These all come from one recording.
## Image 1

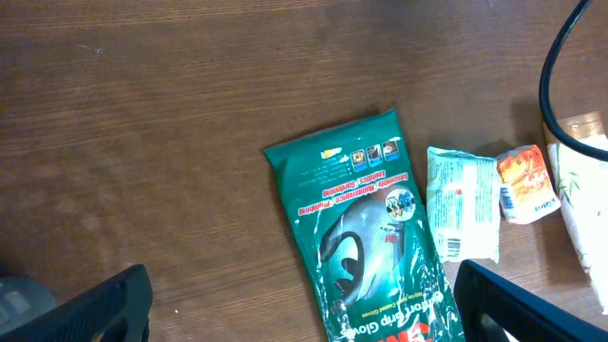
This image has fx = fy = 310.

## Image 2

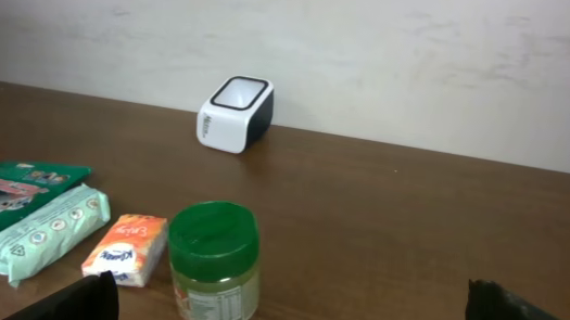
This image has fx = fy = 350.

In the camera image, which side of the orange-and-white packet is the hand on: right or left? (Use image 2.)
right
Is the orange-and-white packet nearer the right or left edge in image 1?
right
